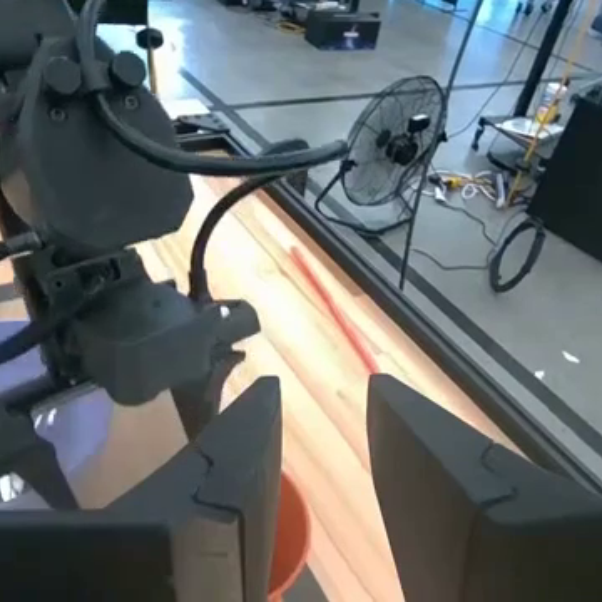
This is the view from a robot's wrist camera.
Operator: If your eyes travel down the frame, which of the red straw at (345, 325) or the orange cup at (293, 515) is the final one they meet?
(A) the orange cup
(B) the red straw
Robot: A
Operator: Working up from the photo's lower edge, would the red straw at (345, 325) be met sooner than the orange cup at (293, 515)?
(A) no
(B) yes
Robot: A
